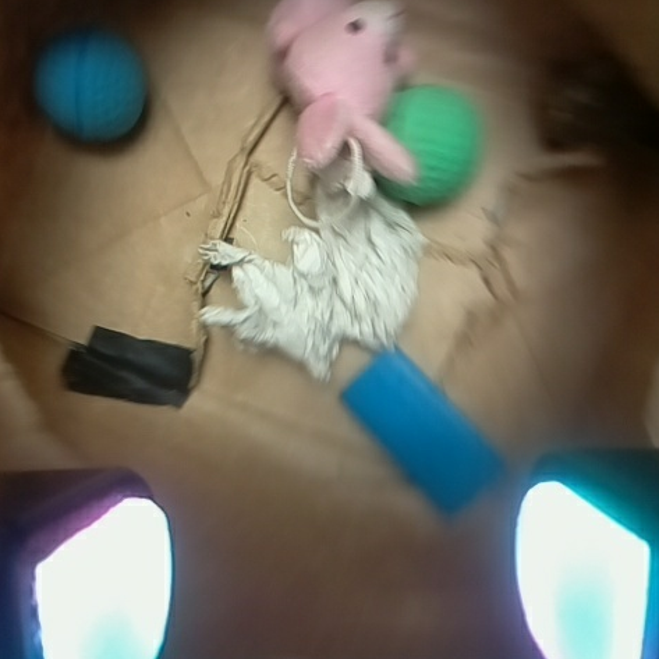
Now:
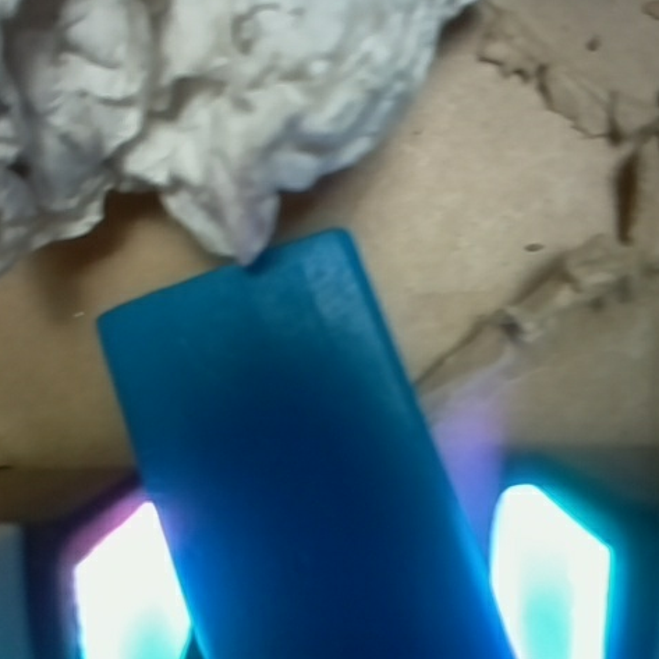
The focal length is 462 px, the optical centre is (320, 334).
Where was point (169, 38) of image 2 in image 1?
[356, 305]
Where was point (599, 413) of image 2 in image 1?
[506, 346]
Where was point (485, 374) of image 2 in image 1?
[464, 348]
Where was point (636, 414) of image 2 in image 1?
[518, 342]
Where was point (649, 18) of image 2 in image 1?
[475, 216]
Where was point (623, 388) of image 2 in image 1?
[510, 335]
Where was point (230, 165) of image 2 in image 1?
[380, 327]
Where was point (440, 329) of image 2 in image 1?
[445, 340]
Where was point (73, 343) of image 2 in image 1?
[334, 387]
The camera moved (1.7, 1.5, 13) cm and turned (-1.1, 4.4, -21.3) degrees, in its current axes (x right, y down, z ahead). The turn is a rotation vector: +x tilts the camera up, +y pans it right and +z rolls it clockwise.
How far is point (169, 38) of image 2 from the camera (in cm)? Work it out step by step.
Match in image 1: (356, 305)
Lens distortion: too large to triangulate
Depth: about 3.8 cm
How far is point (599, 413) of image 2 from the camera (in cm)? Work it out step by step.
Match in image 1: (506, 346)
Lens distortion: too large to triangulate
Depth: about 6.0 cm
